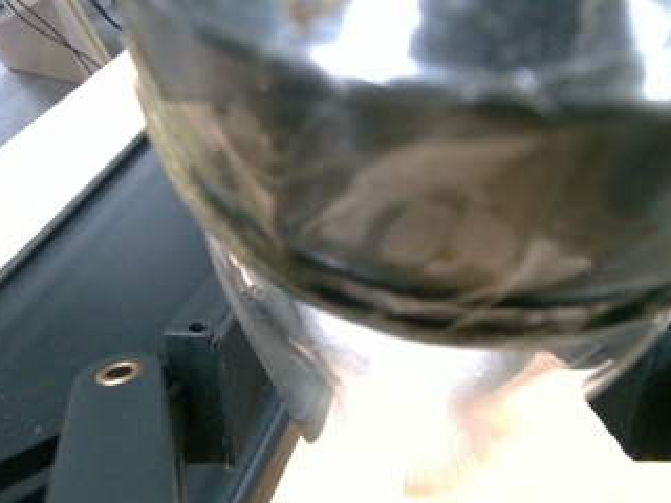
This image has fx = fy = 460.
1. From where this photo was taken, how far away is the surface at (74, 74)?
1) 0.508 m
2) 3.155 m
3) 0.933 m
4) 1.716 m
4
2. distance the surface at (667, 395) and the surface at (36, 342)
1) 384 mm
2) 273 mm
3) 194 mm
2
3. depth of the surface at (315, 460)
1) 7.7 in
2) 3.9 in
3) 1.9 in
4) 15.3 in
1
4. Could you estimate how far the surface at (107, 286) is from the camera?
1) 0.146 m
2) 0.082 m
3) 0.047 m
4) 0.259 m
4
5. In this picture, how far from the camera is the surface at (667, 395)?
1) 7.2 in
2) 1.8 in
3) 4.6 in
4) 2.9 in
4
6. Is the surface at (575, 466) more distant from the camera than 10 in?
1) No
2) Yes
1
